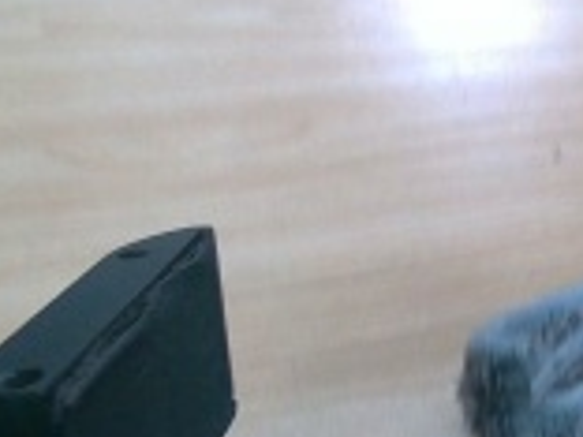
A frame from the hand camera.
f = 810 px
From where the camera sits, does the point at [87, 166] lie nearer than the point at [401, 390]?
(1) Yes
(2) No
2
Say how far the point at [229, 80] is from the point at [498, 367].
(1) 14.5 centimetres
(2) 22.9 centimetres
1
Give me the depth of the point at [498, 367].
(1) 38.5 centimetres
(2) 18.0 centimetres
2
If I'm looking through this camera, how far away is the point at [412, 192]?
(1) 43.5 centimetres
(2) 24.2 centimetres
2
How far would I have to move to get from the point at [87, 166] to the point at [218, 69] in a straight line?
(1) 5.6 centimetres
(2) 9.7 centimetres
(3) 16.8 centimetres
1
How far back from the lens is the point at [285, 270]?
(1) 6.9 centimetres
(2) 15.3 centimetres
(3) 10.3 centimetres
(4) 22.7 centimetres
4
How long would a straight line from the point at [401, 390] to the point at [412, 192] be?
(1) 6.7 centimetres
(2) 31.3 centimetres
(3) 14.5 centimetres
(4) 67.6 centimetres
1
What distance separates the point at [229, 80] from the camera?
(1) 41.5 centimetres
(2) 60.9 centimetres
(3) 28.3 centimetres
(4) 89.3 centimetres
3
